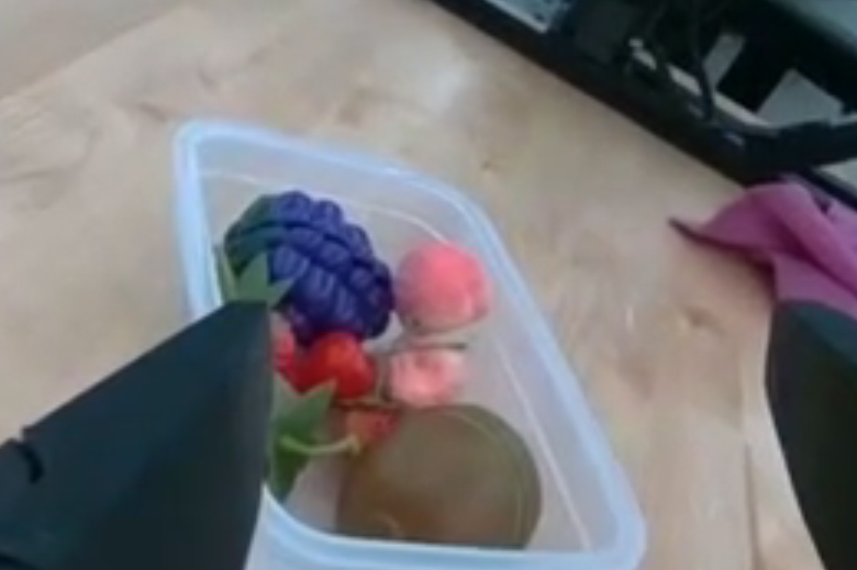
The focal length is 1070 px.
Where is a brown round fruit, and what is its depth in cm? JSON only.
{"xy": [443, 489], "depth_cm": 27.5}
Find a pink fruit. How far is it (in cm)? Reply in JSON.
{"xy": [443, 288], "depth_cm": 35.2}
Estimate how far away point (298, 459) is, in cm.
30.1
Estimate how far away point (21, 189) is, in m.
0.37
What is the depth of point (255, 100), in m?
0.49
